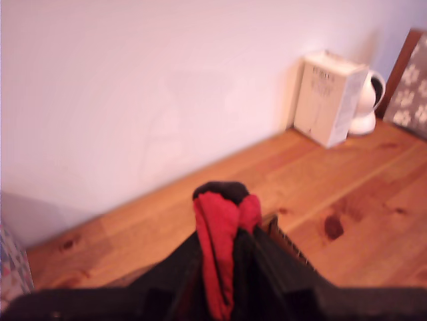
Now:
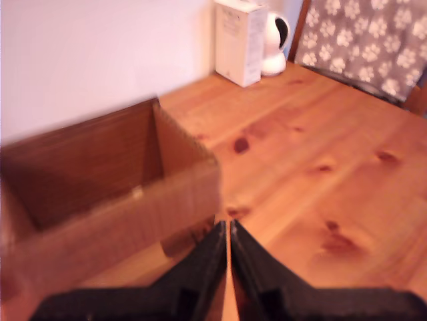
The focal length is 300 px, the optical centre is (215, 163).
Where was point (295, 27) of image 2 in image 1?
[386, 81]
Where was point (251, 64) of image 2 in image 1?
[340, 125]
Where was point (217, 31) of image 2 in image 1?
[303, 89]
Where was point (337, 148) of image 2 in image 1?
out of view
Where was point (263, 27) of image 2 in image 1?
[359, 89]
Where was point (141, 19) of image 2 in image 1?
[230, 81]
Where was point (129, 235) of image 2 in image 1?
out of view
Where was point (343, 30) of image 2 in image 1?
out of view
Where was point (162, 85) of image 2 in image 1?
[239, 144]
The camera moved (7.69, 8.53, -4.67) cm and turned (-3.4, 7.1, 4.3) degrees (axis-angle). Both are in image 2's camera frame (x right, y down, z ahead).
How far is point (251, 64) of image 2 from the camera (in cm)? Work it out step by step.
In image 1: (340, 125)
Lens distortion: small
Without the rotation = (340, 125) rotated by (3.4, -7.1, -4.3) degrees = (296, 101)
Shift in x = 296 - 251 = 45 px
Pixels from centre = 296 - 215 = 81 px
Depth = (focal length * move right - pixels from centre * move ahead) / shift = (300 * 7.69 - 81 * (-4.67)) / 45 = (2307 - (-378.27)) / 45 = 2685.27 / 45 = 59.7 cm
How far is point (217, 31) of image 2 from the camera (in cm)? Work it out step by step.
In image 1: (303, 89)
Lens distortion: small
Without the rotation = (303, 89) rotated by (3.4, -7.1, -4.3) degrees = (259, 67)
Shift in x = 259 - 217 = 42 px
Pixels from centre = 259 - 215 = 44 px
Depth = (focal length * move right - pixels from centre * move ahead) / shift = (300 * 7.69 - 44 * (-4.67)) / 42 = (2307 - (-205.48)) / 42 = 2512.48 / 42 = 59.8 cm
